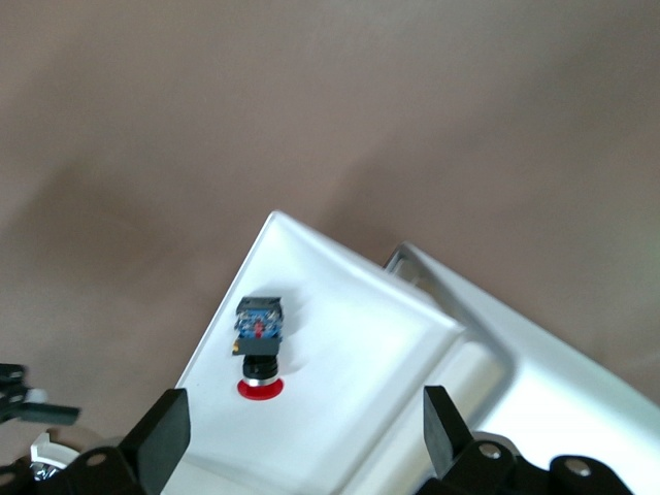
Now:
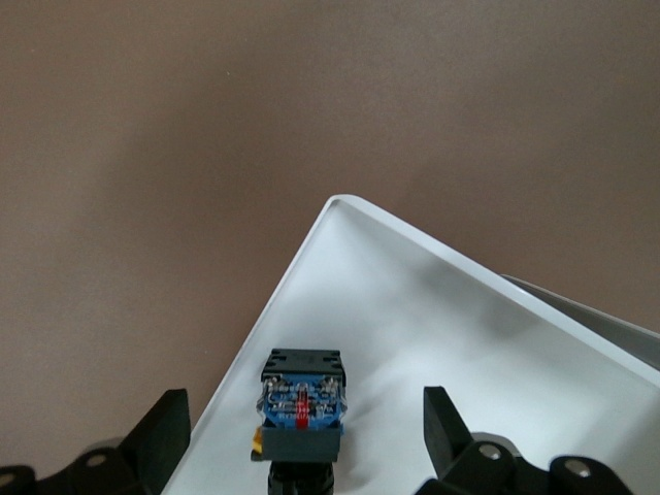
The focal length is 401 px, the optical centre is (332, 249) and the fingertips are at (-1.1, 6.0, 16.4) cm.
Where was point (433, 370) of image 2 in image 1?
[335, 306]
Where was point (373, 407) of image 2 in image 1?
[300, 327]
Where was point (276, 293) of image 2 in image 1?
[241, 271]
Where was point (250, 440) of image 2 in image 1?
[231, 345]
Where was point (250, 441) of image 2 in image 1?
[231, 346]
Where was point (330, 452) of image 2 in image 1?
[274, 350]
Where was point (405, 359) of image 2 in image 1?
[319, 300]
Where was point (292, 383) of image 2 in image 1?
[252, 315]
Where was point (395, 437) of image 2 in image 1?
[314, 344]
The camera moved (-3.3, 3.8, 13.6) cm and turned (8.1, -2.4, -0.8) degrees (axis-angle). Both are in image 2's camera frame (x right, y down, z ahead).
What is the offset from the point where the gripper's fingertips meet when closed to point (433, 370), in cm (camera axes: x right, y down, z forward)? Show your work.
Same point in image 1: (335, 306)
Lens distortion: small
Corrected for the turn = (335, 306) rotated by (-8.1, 2.4, 0.8) degrees = (351, 366)
Parallax in x = 351 - 433 = -82 px
Pixels from centre = 351 - 332 = 19 px
Depth = (focal length * move right - pixels from centre * move ahead) / parallax = (401 * (-3.3) - 19 * 13.6) / (-82) = (-1323.3 - 258.4) / (-82) = -1581.7 / (-82) = 19.3 cm
Right of the camera = (x - centre x) * depth / focal length = (433 - 332) * 19.3 / 401 = 4.9 cm
Down from the camera = (y - centre y) * depth / focal length = (370 - 249) * 19.3 / 401 = 5.8 cm
From the fingertips = (right, down, depth) - fingertips = (4.9, 5.8, 19.3) - (-1.1, 6.0, 16.4) = (6.0, -0.2, 2.9) cm
Is that point where the fingertips would close? no
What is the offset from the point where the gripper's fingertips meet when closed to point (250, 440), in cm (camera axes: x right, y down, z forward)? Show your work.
Same point in image 1: (231, 345)
Lens distortion: small, but the point shifts too little to triangulate reliably
Depth: about 19.6 cm
Right of the camera: about -4.1 cm
Down from the camera: about 9.5 cm
From the fingertips = (right, down, depth) - fingertips = (-4.1, 9.5, 19.6) - (-1.1, 6.0, 16.4) = (-3.0, 3.5, 3.2) cm
Is that point where the fingertips would close? no
